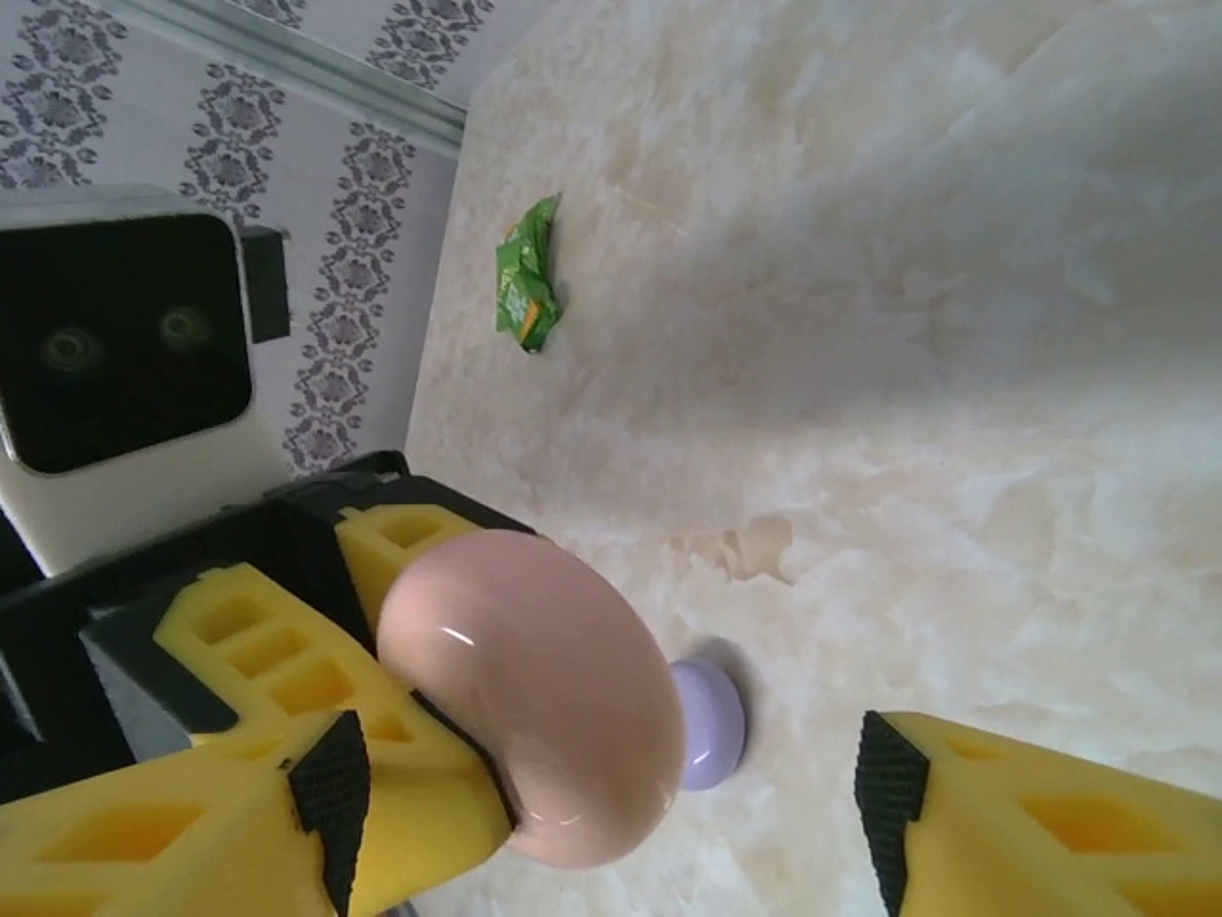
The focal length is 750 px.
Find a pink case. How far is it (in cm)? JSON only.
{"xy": [537, 698], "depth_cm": 9.1}
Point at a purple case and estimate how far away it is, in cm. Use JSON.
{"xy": [711, 723], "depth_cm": 27.6}
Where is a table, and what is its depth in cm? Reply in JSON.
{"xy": [917, 287], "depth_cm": 25.6}
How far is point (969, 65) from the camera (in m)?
0.255
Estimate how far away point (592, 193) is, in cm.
48.7
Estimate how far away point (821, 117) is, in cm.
31.3
